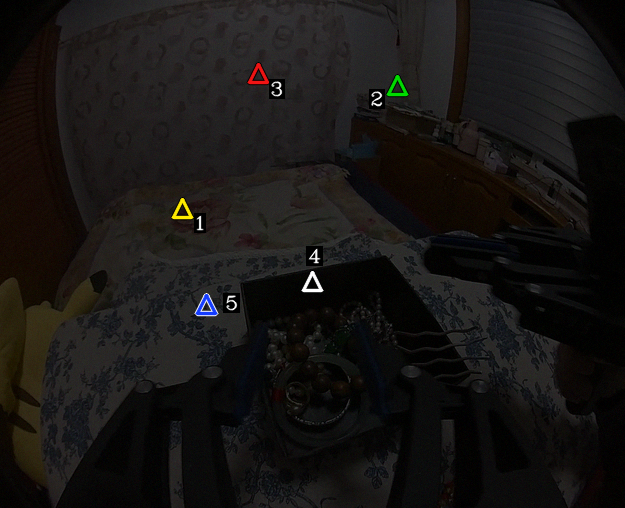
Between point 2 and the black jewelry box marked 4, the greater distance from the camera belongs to point 2.
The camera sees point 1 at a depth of 92.9 cm.
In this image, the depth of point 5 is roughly 22.6 cm.
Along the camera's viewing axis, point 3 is 133.9 cm out.
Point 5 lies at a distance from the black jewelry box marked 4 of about 11.6 cm.
